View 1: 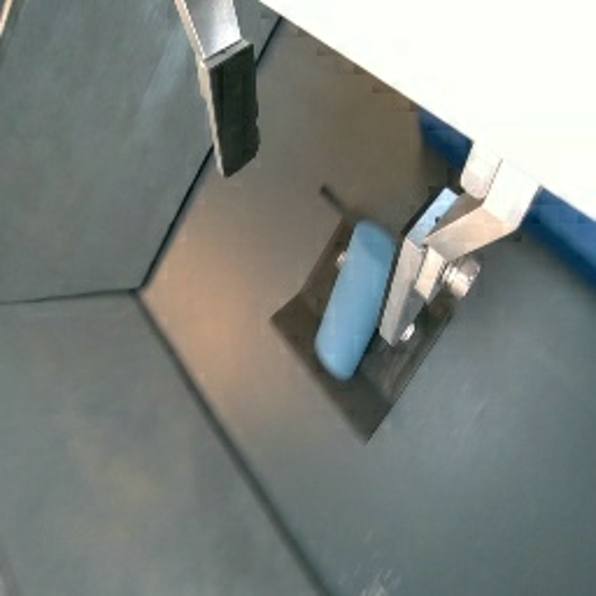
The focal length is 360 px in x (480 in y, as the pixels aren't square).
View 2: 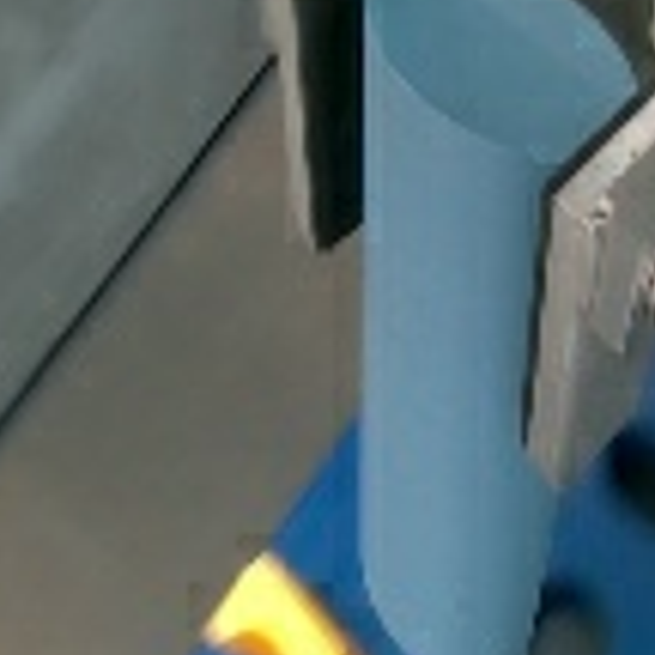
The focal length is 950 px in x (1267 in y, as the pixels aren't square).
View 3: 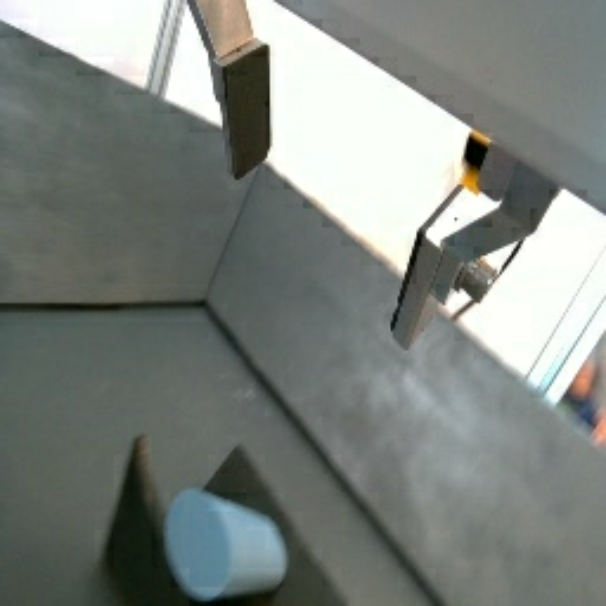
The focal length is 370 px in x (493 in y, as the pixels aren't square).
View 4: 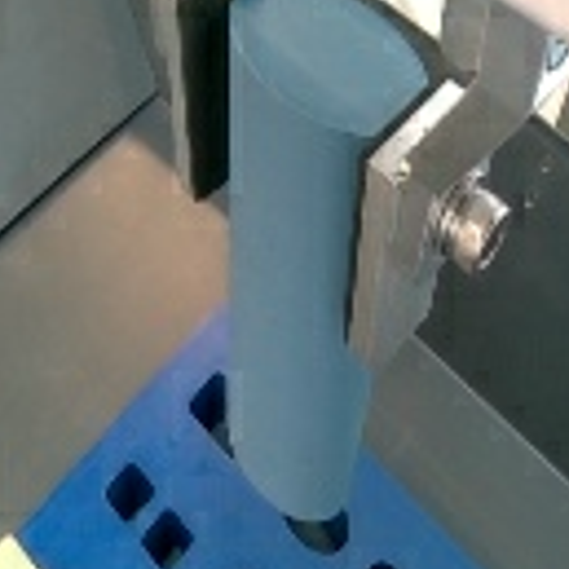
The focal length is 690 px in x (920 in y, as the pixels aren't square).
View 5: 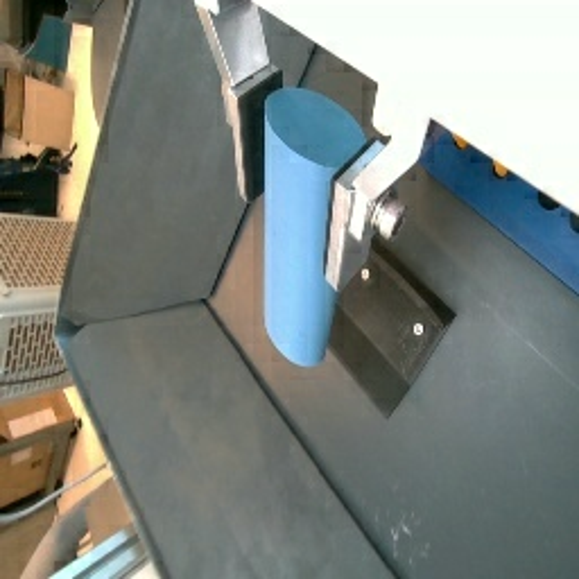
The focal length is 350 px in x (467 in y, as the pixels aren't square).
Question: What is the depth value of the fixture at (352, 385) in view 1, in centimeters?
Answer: 32.3

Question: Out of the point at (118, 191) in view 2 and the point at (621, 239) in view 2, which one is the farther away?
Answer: point at (118, 191) in view 2

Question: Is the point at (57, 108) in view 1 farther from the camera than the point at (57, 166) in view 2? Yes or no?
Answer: No

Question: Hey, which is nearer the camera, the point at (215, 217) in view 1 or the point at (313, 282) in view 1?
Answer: point at (313, 282) in view 1

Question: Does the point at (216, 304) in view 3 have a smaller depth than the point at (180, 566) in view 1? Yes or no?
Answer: No

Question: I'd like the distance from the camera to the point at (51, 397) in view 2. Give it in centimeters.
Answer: 55.9

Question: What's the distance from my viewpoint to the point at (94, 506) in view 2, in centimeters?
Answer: 52.7

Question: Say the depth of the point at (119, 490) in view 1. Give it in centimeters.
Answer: 35.7

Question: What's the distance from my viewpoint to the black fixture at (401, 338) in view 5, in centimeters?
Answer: 39.8

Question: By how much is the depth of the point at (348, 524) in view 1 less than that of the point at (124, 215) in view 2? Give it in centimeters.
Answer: 22.9

